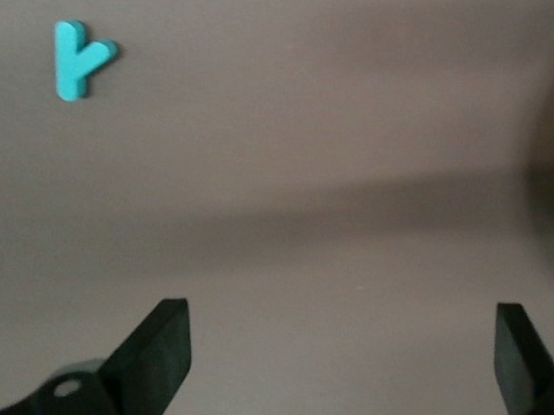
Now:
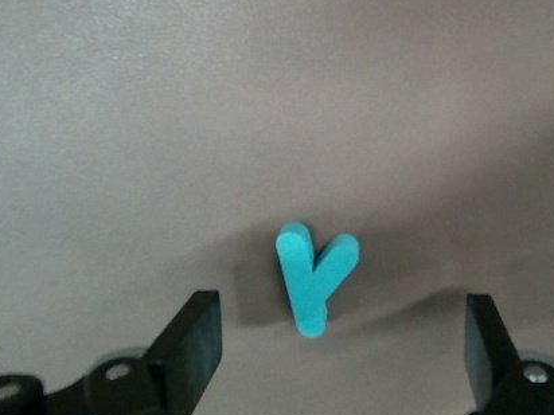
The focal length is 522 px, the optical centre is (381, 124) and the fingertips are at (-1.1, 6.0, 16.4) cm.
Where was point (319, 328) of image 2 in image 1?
[72, 96]
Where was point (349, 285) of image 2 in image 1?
[103, 75]
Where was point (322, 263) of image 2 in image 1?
[84, 52]
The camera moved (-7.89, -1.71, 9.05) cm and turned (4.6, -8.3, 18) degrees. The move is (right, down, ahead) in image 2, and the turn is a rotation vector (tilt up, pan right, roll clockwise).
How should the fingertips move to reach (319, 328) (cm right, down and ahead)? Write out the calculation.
In image 1: (72, 96)
Lens distortion: small
Without the rotation = (72, 96) rotated by (-4.6, 8.3, -18) degrees = (176, 217)
Parallax in x = 176 − 319 = -143 px
Pixels from centre = 176 − 381 = -205 px
Depth = (focal length × move right − pixels from centre × move ahead) / parallax = (522 × (-7.89) − (-205) × 9.05) / (-143) = (-4118.58 − (-1855.25)) / (-143) = -2263.33 / (-143) = 15.8 cm
Right of the camera = (x − centre x) × depth / focal length = (319 − 381) × 15.8 / 522 = -1.9 cm
Down from the camera = (y − centre y) × depth / focal length = (328 − 124) × 15.8 / 522 = 6.2 cm
Offset = (right, down, depth) − fingertips = (-1.9, 6.2, 15.8) − (-1.1, 6.0, 16.4) = (-0.8, 0.2, -0.6) cm
Would the fingertips close on that exact spot? yes
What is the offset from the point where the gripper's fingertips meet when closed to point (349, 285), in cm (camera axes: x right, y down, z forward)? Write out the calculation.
In image 1: (103, 75)
Lens distortion: small
Without the rotation = (103, 75) rotated by (-4.6, 8.3, -18) degrees = (197, 190)
Parallax in x = 197 − 349 = -152 px
Pixels from centre = 197 − 381 = -184 px
Depth = (focal length × move right − pixels from centre × move ahead) / parallax = (522 × (-7.89) − (-184) × 9.05) / (-152) = (-4118.58 − (-1665.2)) / (-152) = -2453.38 / (-152) = 16.1 cm
Right of the camera = (x − centre x) × depth / focal length = (349 − 381) × 16.1 / 522 = -1.0 cm
Down from the camera = (y − centre y) × depth / focal length = (285 − 124) × 16.1 / 522 = 5.0 cm
Offset = (right, down, depth) − fingertips = (-1.0, 5.0, 16.1) − (-1.1, 6.0, 16.4) = (0.1, -1.0, -0.3) cm
Would the fingertips close on that exact spot? yes
